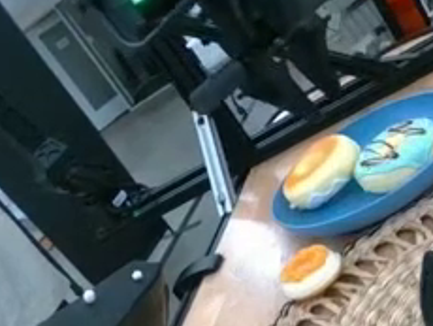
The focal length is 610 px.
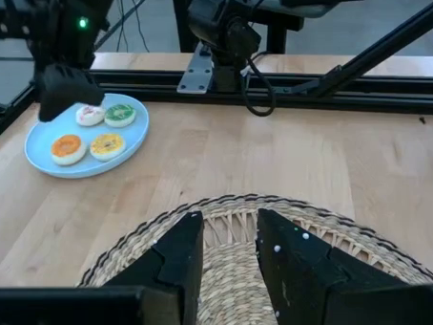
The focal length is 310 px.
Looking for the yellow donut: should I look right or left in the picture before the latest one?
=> right
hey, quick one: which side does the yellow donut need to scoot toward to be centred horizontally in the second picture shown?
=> right
